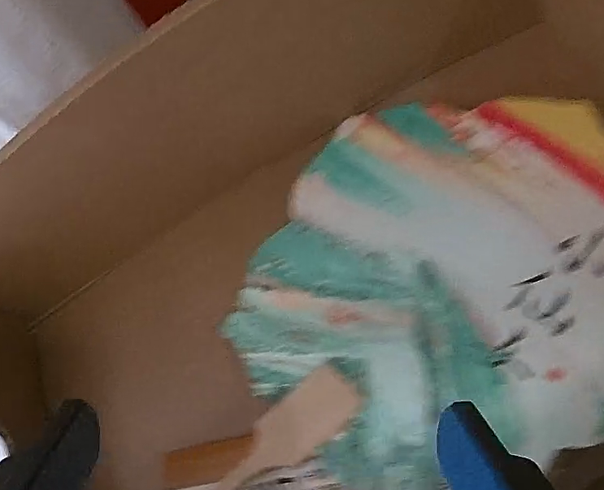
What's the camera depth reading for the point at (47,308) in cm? 28.8
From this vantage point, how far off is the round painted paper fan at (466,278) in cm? 20.3
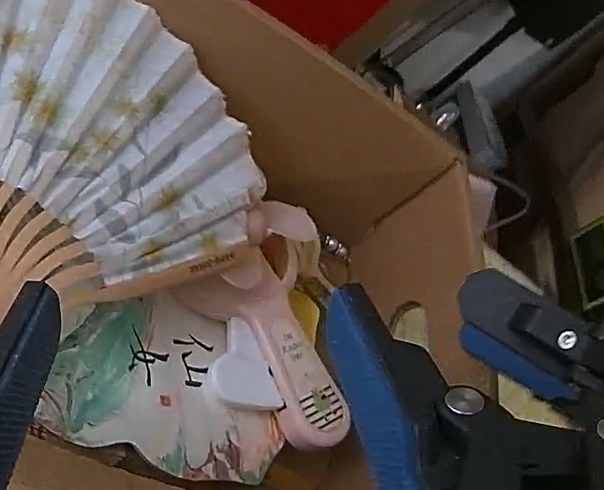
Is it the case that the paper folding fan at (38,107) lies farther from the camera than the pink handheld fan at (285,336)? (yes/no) No.
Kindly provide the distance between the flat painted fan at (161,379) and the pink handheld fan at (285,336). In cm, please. 6.6
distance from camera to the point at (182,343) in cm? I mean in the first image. 25.3
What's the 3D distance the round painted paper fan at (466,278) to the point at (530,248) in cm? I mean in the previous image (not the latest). 3.1
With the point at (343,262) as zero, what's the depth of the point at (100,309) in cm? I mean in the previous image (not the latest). 5.4
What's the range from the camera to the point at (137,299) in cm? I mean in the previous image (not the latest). 27.1
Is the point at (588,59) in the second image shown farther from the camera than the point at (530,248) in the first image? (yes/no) Yes.
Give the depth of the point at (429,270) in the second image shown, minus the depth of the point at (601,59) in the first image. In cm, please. 8.1
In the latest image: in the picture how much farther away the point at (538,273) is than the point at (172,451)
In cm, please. 69.5
